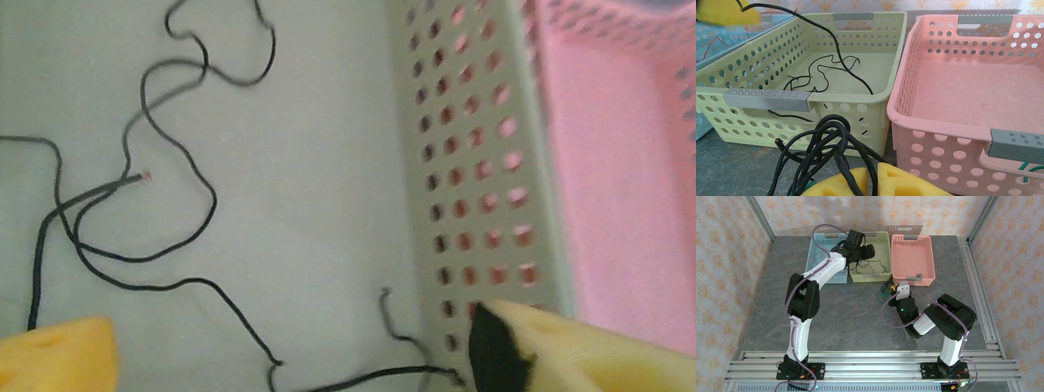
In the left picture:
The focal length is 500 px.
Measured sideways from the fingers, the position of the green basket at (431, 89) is 7.0 cm right.
